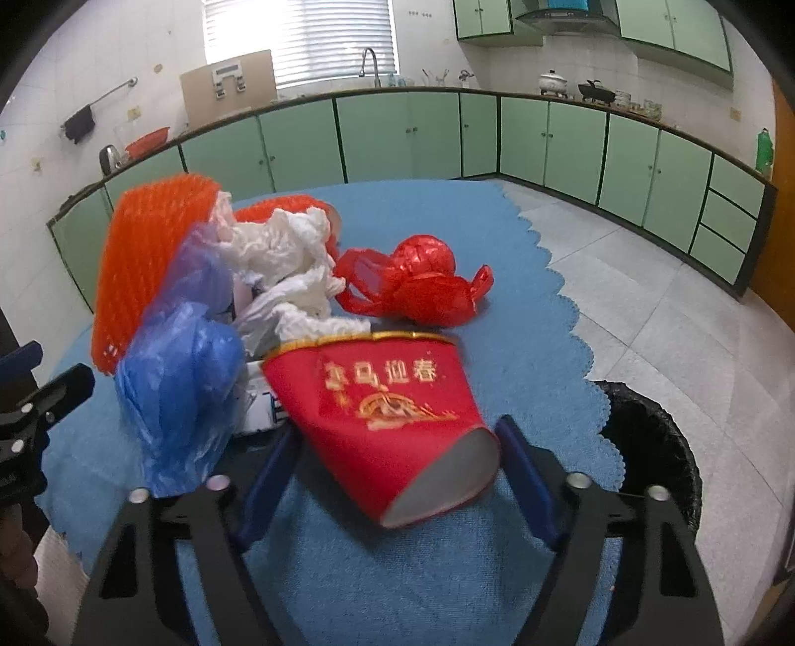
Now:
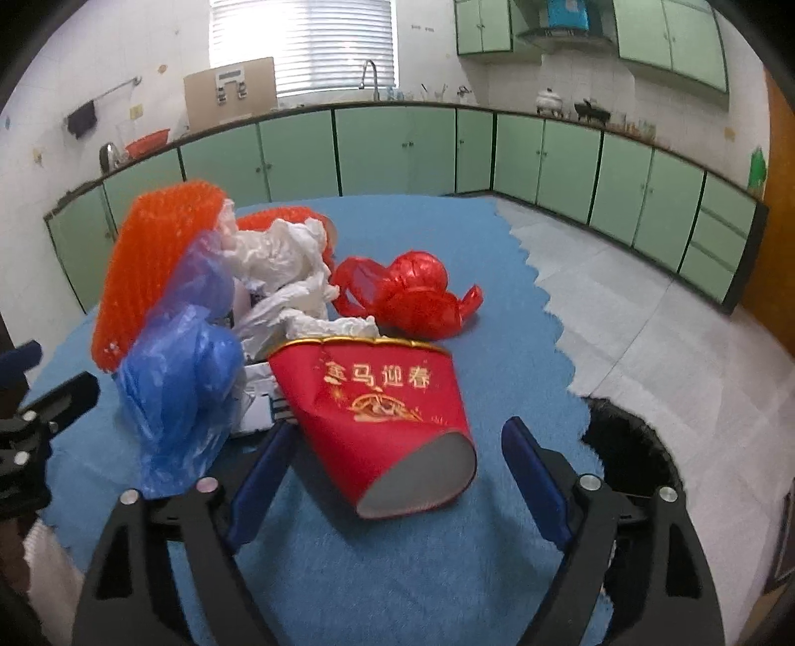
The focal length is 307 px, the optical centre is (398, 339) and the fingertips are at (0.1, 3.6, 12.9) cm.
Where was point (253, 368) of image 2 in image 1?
[253, 366]
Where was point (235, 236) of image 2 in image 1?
[232, 228]
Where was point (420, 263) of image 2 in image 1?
[425, 247]
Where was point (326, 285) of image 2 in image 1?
[330, 278]
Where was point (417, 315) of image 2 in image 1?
[426, 303]
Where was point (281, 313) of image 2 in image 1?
[275, 308]
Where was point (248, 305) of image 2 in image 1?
[249, 298]
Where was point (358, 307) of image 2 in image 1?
[363, 300]
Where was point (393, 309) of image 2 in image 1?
[400, 298]
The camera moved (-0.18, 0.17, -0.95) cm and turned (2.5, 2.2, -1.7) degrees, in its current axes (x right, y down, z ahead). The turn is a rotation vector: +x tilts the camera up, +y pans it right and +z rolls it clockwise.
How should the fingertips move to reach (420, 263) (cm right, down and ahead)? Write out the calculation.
Match in image 1: (425, 247)
Lens distortion: small
With the camera's turn undone = (425, 247) rotated by (-2.5, -2.2, 1.7) degrees = (415, 262)
Shift in x = 415 - 420 = -5 px, too small to triangulate
Depth by eye ≈ 19.5 cm
Right of the camera ≈ 1.5 cm
Down from the camera ≈ -5.0 cm
Offset = (right, down, depth) - fingertips = (1.5, -5.0, 19.5) - (0.1, 3.6, 12.9) = (1.4, -8.6, 6.6) cm
Would the fingertips close on that exact spot? no
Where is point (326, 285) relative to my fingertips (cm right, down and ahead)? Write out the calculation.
Match in image 1: (330, 278)
Lens distortion: small
With the camera's turn undone = (330, 278) rotated by (-2.5, -2.2, 1.7) degrees = (320, 289)
Shift in x = 320 - 326 = -6 px, too small to triangulate
Depth by eye ≈ 17.3 cm
Right of the camera ≈ -4.2 cm
Down from the camera ≈ -3.1 cm
Offset = (right, down, depth) - fingertips = (-4.2, -3.1, 17.3) - (0.1, 3.6, 12.9) = (-4.3, -6.7, 4.4) cm
Would the fingertips close on that exact spot? no
